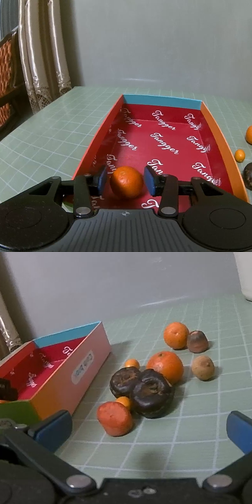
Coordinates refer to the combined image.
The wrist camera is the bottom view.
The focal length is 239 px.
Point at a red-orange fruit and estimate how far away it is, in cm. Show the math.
Position in the image: (114, 418)
Edge pixels: (106, 402), (123, 435)
Span in the image = sqrt((123 - 106)^2 + (435 - 402)^2) = 37 px
Real span: about 3.6 cm
Depth = focal length * real span / span in the image = 239 * 3.6 / 37 = 23.3 cm
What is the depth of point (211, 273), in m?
0.56
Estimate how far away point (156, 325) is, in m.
0.50
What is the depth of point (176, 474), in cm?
16.0
